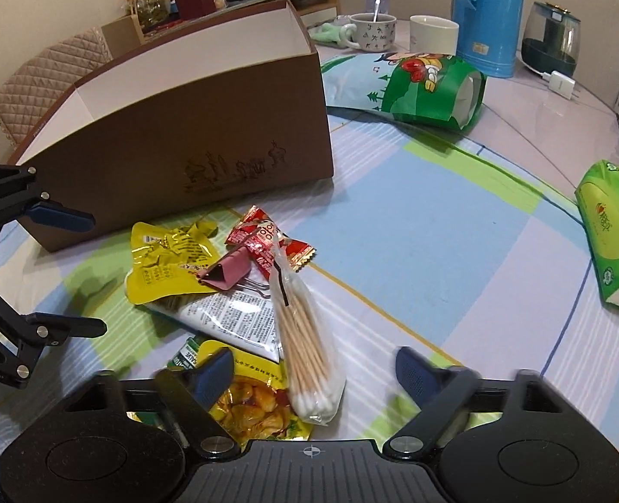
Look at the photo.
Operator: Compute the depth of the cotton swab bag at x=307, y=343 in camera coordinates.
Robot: 14.5 cm
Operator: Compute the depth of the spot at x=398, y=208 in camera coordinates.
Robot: 26.4 cm
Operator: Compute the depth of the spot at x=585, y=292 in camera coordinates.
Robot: 19.6 cm
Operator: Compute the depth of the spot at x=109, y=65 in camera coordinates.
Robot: 34.1 cm
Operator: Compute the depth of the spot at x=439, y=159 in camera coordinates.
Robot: 29.8 cm
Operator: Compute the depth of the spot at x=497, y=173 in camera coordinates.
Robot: 28.2 cm
